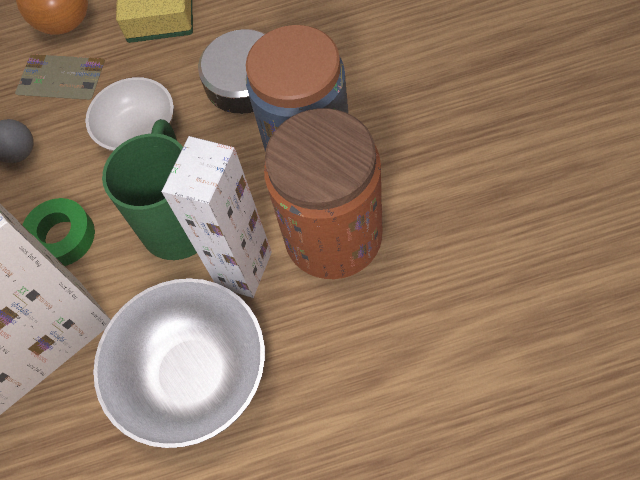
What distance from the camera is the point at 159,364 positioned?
0.596m

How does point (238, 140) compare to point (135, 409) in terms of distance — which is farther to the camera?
point (238, 140)

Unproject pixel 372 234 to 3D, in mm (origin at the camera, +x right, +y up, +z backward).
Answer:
(43, 4, -576)

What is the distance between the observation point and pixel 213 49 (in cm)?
70.2

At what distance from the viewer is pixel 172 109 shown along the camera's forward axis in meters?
0.685

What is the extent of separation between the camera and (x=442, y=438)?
553mm

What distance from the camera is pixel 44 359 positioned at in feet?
1.913

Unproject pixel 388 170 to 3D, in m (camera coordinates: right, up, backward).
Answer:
(0.064, 0.065, -0.664)

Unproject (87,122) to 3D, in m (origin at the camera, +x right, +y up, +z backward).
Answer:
(-0.226, 0.114, -0.687)

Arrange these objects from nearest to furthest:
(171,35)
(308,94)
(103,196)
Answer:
(308,94), (103,196), (171,35)

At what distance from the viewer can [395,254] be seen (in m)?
0.625

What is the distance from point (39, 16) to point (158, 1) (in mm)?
123

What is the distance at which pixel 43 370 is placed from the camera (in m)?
0.593

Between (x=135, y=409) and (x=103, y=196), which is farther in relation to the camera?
(x=103, y=196)

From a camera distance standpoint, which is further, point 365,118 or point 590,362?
point 365,118

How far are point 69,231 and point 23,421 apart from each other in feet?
0.554

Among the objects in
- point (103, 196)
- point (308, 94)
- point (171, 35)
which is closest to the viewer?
point (308, 94)

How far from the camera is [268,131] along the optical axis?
1.971 ft

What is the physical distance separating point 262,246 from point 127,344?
139 millimetres

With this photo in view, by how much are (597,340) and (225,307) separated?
30.7cm

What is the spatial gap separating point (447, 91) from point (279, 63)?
20.5cm

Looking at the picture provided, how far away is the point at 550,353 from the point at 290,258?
0.767 ft

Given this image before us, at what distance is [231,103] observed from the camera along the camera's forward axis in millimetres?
688
